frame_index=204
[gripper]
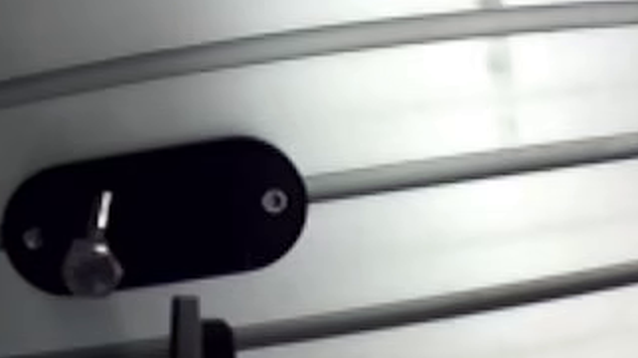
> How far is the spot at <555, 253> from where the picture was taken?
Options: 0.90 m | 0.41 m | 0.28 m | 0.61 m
0.28 m
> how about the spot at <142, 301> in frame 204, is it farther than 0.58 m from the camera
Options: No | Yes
No
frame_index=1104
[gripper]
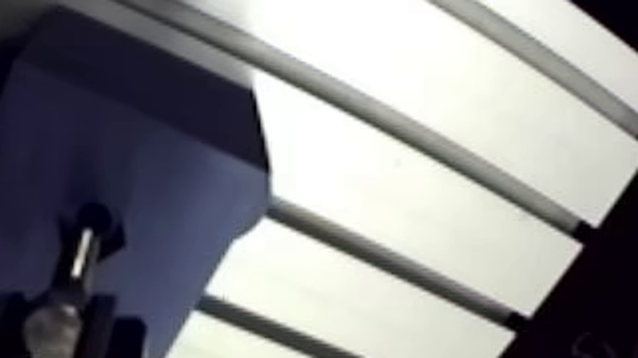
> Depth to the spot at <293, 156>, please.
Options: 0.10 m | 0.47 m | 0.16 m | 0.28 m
0.28 m
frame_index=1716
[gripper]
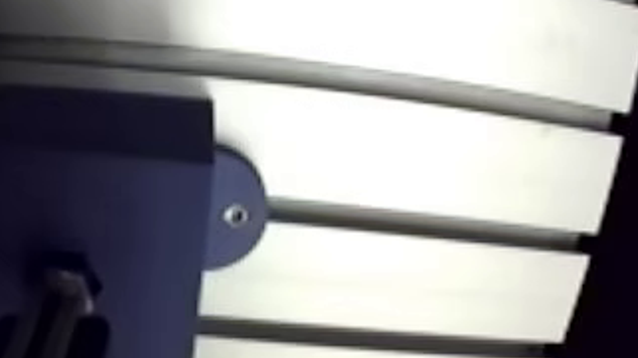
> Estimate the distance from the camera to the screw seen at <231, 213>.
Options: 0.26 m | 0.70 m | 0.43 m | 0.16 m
0.26 m
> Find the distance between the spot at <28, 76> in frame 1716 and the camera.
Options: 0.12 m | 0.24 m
0.24 m
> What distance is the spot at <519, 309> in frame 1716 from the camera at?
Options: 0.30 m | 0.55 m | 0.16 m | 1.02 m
0.30 m
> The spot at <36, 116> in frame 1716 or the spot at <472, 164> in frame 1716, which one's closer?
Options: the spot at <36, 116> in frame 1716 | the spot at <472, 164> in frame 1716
the spot at <36, 116> in frame 1716
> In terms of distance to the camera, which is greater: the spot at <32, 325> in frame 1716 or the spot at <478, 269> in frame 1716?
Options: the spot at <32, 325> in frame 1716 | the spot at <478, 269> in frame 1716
the spot at <478, 269> in frame 1716
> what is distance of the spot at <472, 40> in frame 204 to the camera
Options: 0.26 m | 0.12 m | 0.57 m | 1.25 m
0.26 m
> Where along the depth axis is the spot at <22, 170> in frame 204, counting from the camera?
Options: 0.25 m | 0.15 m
0.25 m
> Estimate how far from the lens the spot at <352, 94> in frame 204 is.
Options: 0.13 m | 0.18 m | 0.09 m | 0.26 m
0.26 m
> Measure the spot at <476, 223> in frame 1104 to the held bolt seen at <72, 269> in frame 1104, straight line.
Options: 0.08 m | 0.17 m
0.17 m
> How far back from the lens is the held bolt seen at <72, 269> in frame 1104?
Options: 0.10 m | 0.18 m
0.18 m
